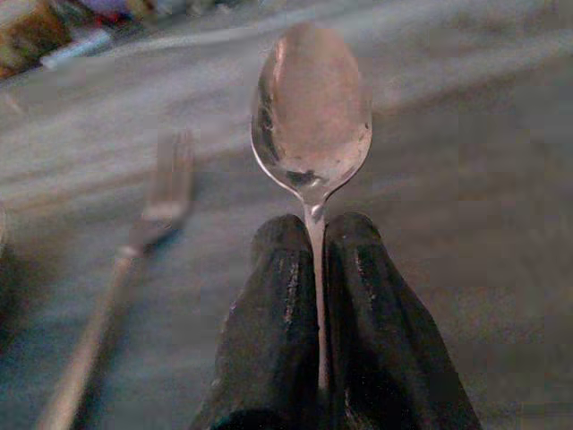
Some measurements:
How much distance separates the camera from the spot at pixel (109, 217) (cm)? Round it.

Depth: 17 centimeters.

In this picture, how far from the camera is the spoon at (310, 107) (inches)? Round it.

It's about 5 inches away.

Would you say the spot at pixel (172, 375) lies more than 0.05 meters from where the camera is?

yes

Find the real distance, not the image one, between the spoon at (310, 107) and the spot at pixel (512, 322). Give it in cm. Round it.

9 centimeters or so.

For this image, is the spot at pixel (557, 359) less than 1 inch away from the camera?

no

